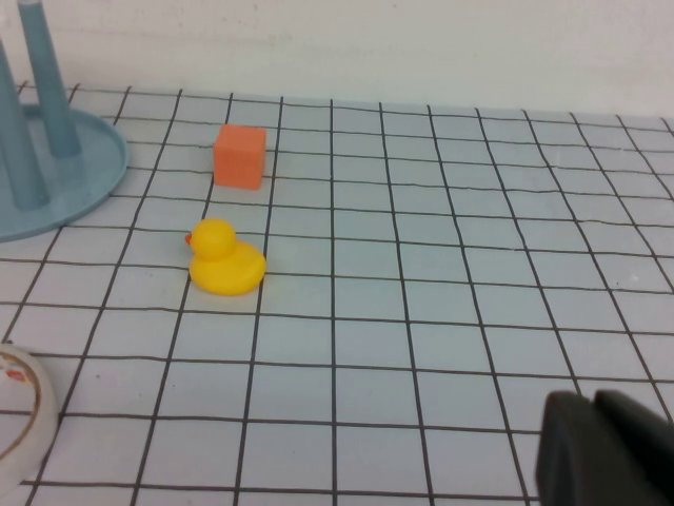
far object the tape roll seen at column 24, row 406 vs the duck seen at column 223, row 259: duck
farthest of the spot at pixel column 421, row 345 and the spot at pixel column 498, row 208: spot at pixel column 498, row 208
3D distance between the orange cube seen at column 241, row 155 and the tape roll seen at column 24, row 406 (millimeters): 235
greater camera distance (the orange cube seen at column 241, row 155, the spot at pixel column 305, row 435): orange cube seen at column 241, row 155
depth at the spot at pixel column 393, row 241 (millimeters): 468
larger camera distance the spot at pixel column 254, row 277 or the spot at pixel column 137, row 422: spot at pixel column 254, row 277
